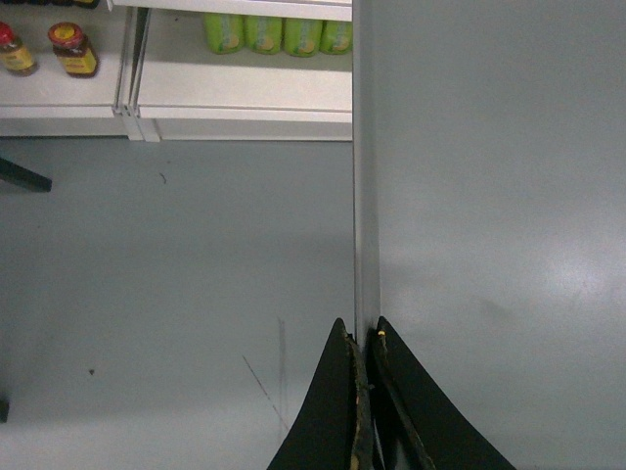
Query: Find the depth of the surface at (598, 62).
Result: It's roughly 13.4 cm from the lens.
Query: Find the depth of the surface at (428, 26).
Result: It's roughly 13.2 cm from the lens.
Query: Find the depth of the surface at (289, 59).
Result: It's roughly 104.8 cm from the lens.
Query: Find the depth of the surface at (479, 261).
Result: It's roughly 11.4 cm from the lens.
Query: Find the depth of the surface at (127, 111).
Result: It's roughly 96.9 cm from the lens.
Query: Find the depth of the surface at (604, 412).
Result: It's roughly 11.1 cm from the lens.
